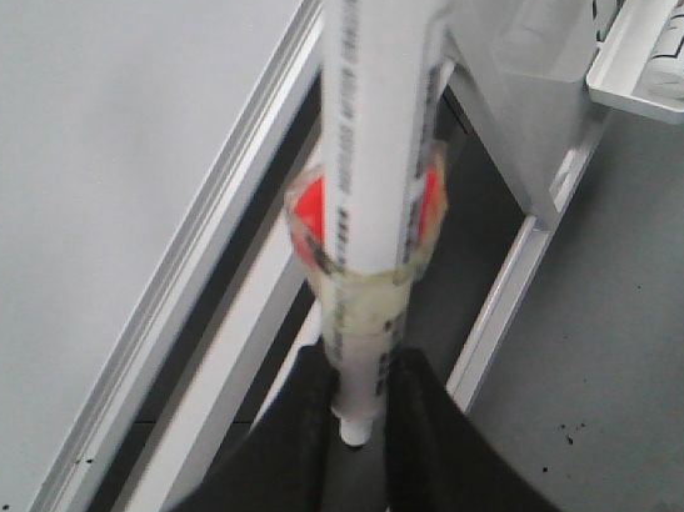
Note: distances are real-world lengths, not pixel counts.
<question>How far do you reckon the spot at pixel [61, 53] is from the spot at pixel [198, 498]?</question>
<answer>0.12 m.</answer>
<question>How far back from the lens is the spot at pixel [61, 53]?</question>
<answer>0.14 m.</answer>
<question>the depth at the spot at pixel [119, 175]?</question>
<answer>0.17 m.</answer>
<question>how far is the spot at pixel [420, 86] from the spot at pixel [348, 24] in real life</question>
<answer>0.01 m.</answer>
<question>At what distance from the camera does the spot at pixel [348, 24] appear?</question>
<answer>0.07 m.</answer>
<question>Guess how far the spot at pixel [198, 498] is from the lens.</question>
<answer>0.07 m.</answer>
